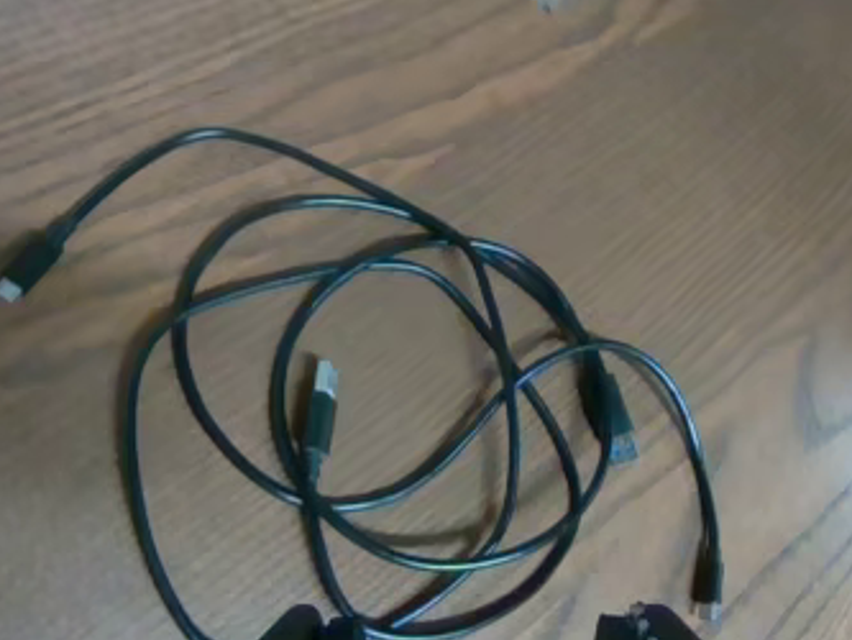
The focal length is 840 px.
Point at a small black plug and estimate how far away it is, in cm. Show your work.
Pixel: (34, 257)
Edge pixels: (0, 296), (49, 240)
Span in the image = sqrt((49 - 0)^2 + (296 - 240)^2) = 74 px
Actual span ≈ 2.5 cm
Distance = focal length * actual span / span in the image = 840 * 2.5 / 74 = 28.4 cm
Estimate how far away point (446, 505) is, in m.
0.326
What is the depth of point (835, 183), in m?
0.483
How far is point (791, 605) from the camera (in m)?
0.379
